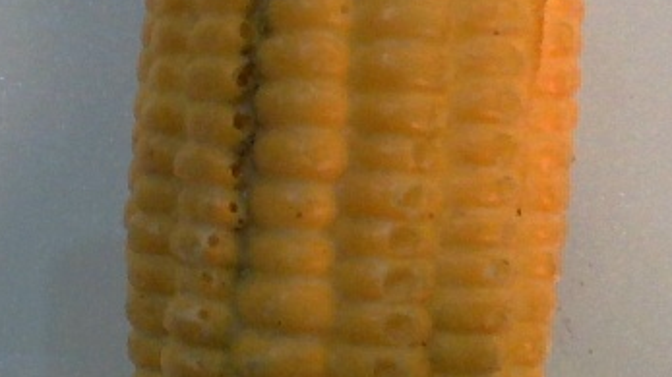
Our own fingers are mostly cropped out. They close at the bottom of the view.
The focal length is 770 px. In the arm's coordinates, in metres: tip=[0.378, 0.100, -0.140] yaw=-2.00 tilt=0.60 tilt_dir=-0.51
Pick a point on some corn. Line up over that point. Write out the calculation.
Corn: at (361, 47)
Where the gripper would land: (316, 373)
Gap right in the picture: about -0.002 m
Gap up in the picture: about 0.032 m
Picture right, in the arm's axes = (cos(yaw), sin(yaw)) = (cos(-2.00), sin(-2.00)) = (-0.416, -0.909)
Picture up, in the arm's axes = (-sin(yaw), cos(yaw)) = (0.909, -0.416)
Move = gap right * picture right + gap up * picture up = -0.002 * (-0.416, -0.909) + 0.032 * (0.909, -0.416) = (0.030, -0.011) m
Goal = tip + move = (0.378, 0.100) + (0.030, -0.011) = (0.408, 0.089) m
Distance to move = sqrt(0.030^2 + (-0.011)^2) = 0.032 m
Lined up already (within 0.02 m)? 0.032 >= 0.02, so no
